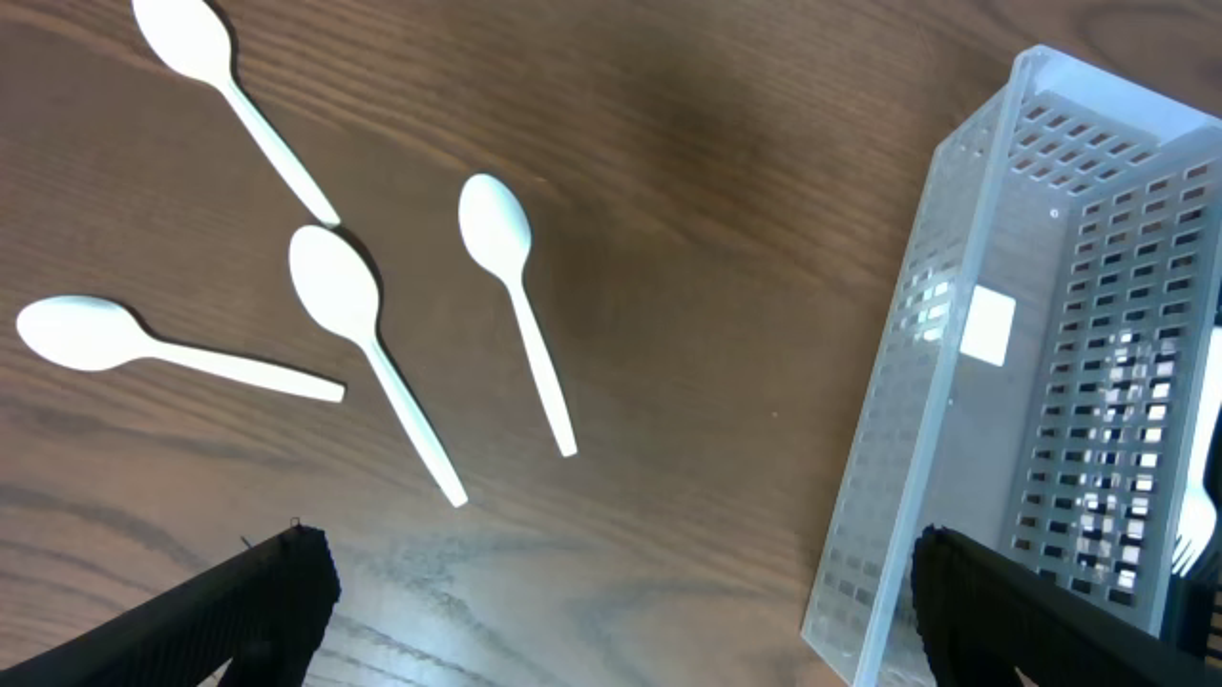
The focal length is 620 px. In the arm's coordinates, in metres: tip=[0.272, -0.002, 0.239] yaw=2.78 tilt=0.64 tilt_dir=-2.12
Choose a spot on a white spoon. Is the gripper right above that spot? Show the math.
White spoon: at (79, 331)
Going straight down, the gripper lands at: (547, 480)
Offset right in the image ≈ -0.245 m
Offset up in the image ≈ 0.073 m
Image right, in the arm's axes = (cos(yaw), sin(yaw)) = (cos(2.78), sin(2.78)) = (-0.935, 0.354)
Image up, in the arm's axes = (-sin(yaw), cos(yaw)) = (-0.354, -0.935)
Move = offset right × image right + offset up × image up = -0.245 × (-0.935, 0.354) + 0.073 × (-0.354, -0.935) = (0.203, -0.155) m
New position = tip + move = (0.272, -0.002) + (0.203, -0.155) = (0.475, -0.157) m
Length of the move = √(0.203² + (-0.155)²) = 0.255 m
Lined up (within 0.02 m)? 0.255 ≥ 0.02, so no
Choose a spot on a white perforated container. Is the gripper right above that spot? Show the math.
White perforated container: at (1028, 413)
Going straight down, the gripper lands at: (547, 480)
Offset right in the image ≈ 0.292 m
Offset up in the image ≈ 0.042 m
Image right, in the arm's axes = (cos(yaw), sin(yaw)) = (cos(2.78), sin(2.78)) = (-0.935, 0.354)
Image up, in the arm's axes = (-sin(yaw), cos(yaw)) = (-0.354, -0.935)
Move = offset right × image right + offset up × image up = 0.292 × (-0.935, 0.354) + 0.042 × (-0.354, -0.935) = (-0.288, 0.064) m
New position = tip + move = (0.272, -0.002) + (-0.288, 0.064) = (-0.016, 0.062) m
Length of the move = √((-0.288)² + 0.064²) = 0.295 m
Lined up (within 0.02 m)? 0.295 ≥ 0.02, so no
